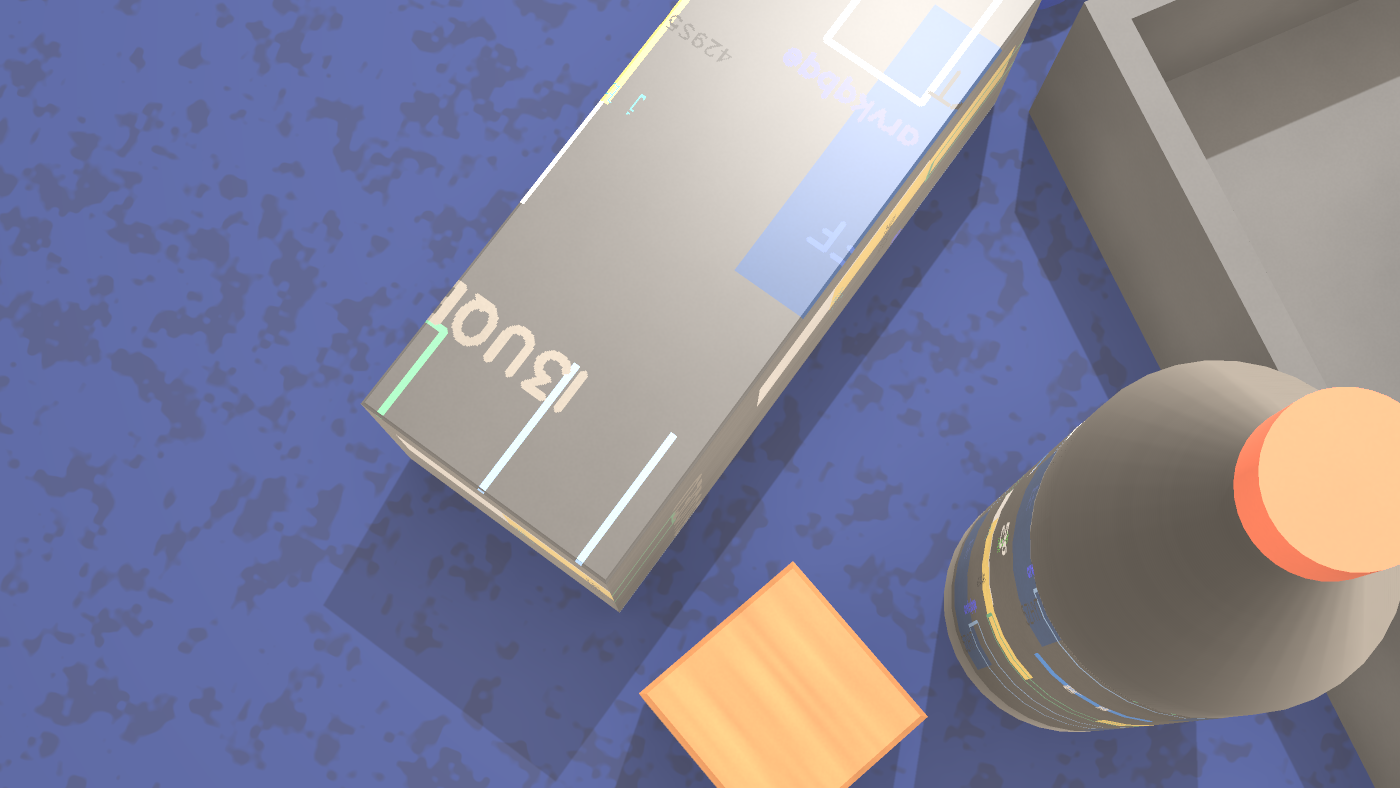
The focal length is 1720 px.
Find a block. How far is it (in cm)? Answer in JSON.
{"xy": [783, 695], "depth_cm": 42.7}
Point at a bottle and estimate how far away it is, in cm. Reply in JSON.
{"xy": [1186, 554], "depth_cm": 30.6}
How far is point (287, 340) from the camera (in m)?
0.498
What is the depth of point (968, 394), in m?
0.495
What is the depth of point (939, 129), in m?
0.432
